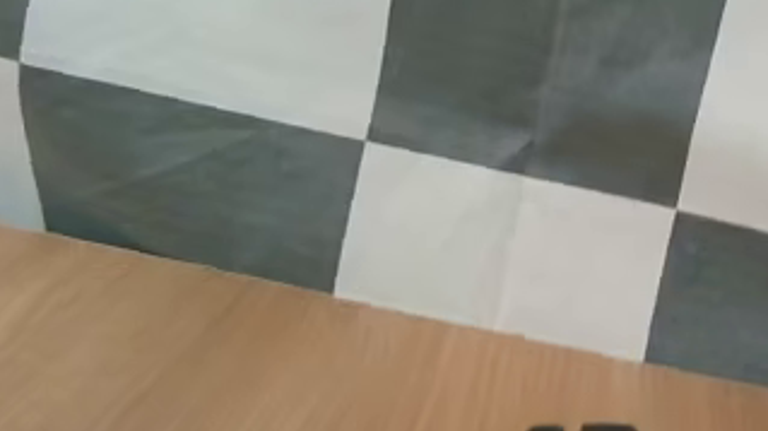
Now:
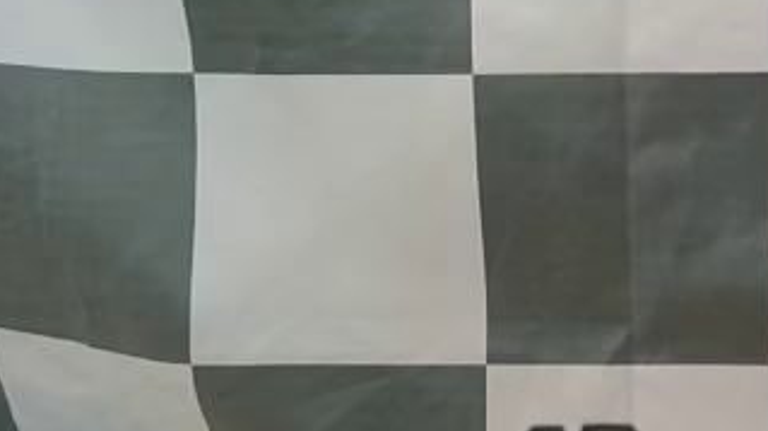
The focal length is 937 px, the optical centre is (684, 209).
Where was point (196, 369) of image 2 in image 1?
[23, 69]
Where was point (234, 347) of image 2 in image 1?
[72, 55]
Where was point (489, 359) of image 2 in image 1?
[370, 136]
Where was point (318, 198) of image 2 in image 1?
out of view
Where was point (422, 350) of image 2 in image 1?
[296, 109]
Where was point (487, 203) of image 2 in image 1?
out of view
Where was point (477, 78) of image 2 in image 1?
out of view
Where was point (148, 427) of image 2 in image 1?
out of view
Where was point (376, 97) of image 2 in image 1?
out of view
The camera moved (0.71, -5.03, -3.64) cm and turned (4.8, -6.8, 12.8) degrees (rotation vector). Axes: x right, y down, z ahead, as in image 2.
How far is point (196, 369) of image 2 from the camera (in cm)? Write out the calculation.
Same point in image 1: (23, 69)
Lens distortion: too large to triangulate
Estimated depth: about 51.1 cm
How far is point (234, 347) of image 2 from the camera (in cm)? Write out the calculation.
Same point in image 1: (72, 55)
Lens distortion: too large to triangulate
Estimated depth: about 50.8 cm
